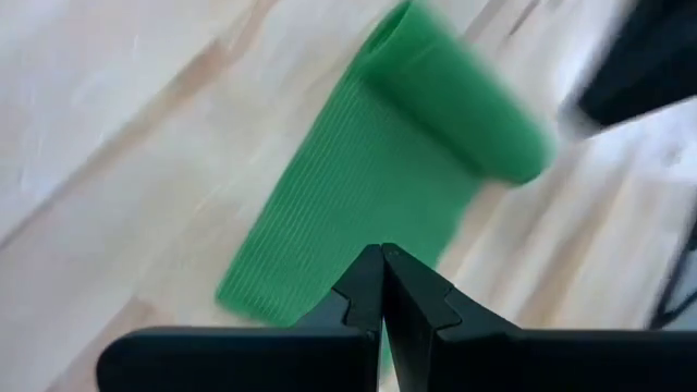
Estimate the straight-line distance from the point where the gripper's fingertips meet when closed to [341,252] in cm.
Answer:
6.8

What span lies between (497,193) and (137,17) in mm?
206

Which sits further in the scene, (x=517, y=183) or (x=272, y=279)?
(x=517, y=183)

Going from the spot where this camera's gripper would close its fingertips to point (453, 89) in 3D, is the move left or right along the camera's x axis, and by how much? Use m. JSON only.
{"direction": "right", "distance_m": 0.040}

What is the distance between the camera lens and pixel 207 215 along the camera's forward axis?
0.500 ft

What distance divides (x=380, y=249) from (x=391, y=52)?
0.349 feet

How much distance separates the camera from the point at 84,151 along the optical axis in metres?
0.134

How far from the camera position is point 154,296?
0.473ft

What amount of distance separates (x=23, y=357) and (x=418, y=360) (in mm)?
147

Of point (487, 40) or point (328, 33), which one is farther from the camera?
point (487, 40)

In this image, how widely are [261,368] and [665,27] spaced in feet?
0.444

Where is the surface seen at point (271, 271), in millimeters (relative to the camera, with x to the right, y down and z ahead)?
(-36, 33, 163)

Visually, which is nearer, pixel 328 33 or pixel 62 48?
pixel 62 48

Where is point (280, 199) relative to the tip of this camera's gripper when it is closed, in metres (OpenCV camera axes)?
(-0.043, -0.019, 0.055)

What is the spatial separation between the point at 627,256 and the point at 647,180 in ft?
0.217

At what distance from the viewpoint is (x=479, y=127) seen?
18.4 centimetres

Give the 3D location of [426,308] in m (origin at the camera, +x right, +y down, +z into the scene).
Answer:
(0.014, 0.020, 0.065)

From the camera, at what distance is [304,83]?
0.170 m

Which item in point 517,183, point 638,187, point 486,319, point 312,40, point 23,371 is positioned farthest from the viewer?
point 638,187

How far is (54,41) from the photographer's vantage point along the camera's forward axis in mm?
130

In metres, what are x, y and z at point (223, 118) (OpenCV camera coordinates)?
(-0.056, -0.036, 0.155)

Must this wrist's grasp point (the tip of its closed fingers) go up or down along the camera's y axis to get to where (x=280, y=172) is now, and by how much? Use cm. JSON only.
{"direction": "up", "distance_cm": 3.1}

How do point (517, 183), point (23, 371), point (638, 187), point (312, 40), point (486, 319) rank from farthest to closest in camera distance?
point (638, 187) > point (517, 183) > point (312, 40) > point (23, 371) > point (486, 319)

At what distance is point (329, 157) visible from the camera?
174mm

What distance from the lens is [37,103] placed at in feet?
0.422

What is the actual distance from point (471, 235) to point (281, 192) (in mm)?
117

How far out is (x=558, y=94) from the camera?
242 mm
